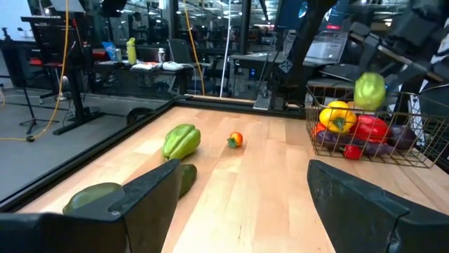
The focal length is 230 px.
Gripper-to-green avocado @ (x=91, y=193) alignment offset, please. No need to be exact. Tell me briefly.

Move the gripper 0.19 m left and 0.13 m down.

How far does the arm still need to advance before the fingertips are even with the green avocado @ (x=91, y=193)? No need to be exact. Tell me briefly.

0.16 m in the pointing direction.

